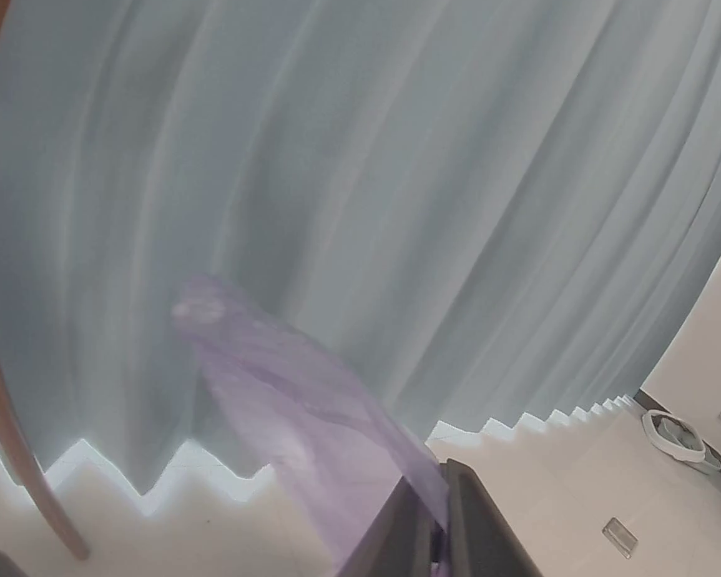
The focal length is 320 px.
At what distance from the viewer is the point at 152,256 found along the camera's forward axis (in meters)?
0.300

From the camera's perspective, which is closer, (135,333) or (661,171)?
(135,333)

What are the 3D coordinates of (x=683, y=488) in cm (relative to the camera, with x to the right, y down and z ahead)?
(136.5, 89.3, 80.3)

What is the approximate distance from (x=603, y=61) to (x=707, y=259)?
4.915 feet

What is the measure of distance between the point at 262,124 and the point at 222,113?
0.187 ft

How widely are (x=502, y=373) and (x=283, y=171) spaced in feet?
2.141

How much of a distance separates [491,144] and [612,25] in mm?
385

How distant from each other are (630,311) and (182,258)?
48.29 inches

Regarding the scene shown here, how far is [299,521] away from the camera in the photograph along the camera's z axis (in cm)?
49.2

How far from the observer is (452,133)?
411 mm

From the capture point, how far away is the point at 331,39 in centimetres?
30.9

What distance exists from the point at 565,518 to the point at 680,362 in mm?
1588

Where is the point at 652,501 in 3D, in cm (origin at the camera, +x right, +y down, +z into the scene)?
(101.1, 78.4, 71.2)

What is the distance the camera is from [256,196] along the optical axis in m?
0.374

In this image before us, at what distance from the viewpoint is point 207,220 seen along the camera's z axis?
0.352 metres

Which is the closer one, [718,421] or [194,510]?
[194,510]

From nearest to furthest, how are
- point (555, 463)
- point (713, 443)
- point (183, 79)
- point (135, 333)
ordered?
point (183, 79), point (135, 333), point (555, 463), point (713, 443)

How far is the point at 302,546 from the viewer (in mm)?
450

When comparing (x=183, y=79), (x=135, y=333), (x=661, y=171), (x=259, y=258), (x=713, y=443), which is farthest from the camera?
(x=713, y=443)

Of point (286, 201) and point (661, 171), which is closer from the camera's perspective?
point (286, 201)

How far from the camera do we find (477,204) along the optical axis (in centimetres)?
42.4

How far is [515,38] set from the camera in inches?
13.88

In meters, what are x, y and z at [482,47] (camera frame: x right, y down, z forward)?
(0.148, -0.328, 0.353)
